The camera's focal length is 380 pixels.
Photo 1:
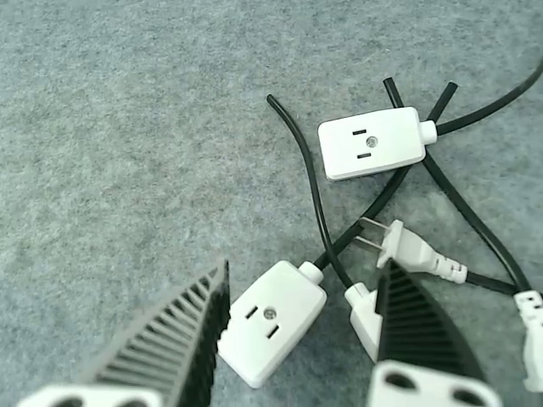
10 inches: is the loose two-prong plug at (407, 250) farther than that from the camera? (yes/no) no
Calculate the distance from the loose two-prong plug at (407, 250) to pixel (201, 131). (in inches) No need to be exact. That's roughly 5 inches.
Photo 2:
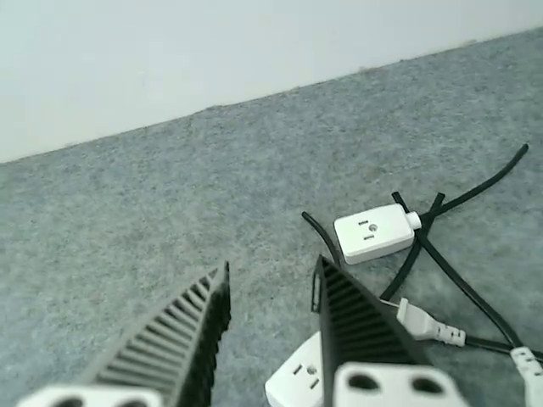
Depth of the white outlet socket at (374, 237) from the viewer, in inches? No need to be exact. Roughly 10 inches from the viewpoint.
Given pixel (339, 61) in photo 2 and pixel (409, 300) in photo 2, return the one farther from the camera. Pixel (339, 61) in photo 2 is more distant.
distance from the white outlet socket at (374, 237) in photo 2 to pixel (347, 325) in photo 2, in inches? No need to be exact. It's about 7 inches.
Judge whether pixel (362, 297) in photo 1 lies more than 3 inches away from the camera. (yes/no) yes
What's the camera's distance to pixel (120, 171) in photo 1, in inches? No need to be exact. Somewhere near 9 inches.
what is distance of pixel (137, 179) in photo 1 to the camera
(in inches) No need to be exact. It's 9 inches away.
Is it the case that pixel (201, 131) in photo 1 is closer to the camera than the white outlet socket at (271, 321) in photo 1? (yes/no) no
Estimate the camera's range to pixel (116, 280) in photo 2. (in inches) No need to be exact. Looks like 12 inches.
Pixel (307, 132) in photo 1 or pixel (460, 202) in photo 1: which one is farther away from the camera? Pixel (307, 132) in photo 1 is further.
